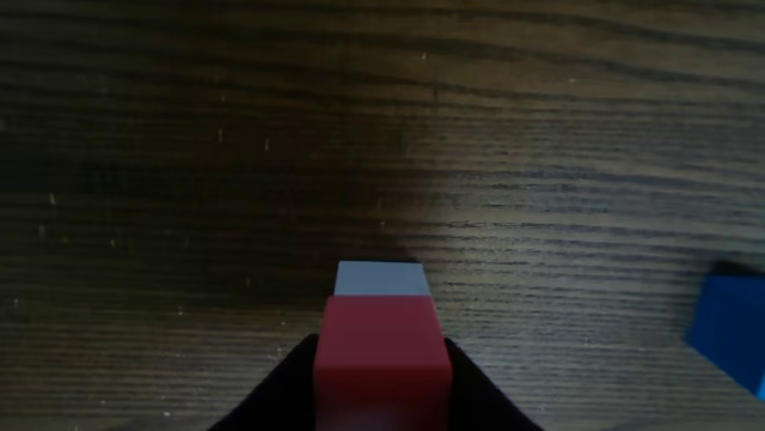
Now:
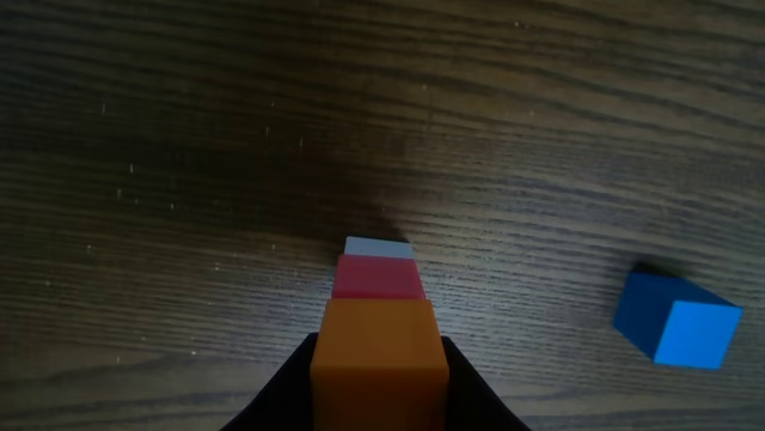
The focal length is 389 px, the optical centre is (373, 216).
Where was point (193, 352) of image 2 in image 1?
[166, 413]
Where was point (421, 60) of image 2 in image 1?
[417, 19]
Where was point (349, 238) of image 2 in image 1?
[342, 262]
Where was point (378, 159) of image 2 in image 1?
[370, 160]
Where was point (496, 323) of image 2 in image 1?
[537, 351]
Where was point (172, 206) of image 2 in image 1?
[113, 242]
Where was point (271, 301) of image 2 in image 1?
[253, 346]
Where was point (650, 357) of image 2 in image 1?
[754, 393]
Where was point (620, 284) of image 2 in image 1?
[695, 291]
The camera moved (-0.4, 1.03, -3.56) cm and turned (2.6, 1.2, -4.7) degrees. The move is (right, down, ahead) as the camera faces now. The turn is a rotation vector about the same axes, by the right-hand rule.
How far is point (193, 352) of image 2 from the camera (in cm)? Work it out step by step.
In image 1: (166, 413)
Lens distortion: small
Corrected for the turn = (166, 413) rotated by (-2.6, -1.2, 4.7) degrees = (134, 419)
Shift in y = 419 - 352 = 67 px
Pixels from centre = 419 - 216 = 203 px
Depth = (focal length * move down - pixels from centre * move ahead) / shift = (389 * 1.03 - 203 * (-3.56)) / 67 = (400.67 - (-722.68)) / 67 = 1123.35 / 67 = 16.8 cm
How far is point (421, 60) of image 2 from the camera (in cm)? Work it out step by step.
In image 1: (417, 19)
Lens distortion: small
Corrected for the turn = (417, 19) rotated by (-2.6, -1.2, 4.7) degrees = (423, 45)
Shift in y = 45 - 60 = -15 px
Pixels from centre = 45 - 216 = -171 px
Depth = (focal length * move down - pixels from centre * move ahead) / shift = (389 * 1.03 - (-171) * (-3.56)) / (-15) = (400.67 - 608.76) / (-15) = -208.09 / (-15) = 13.9 cm
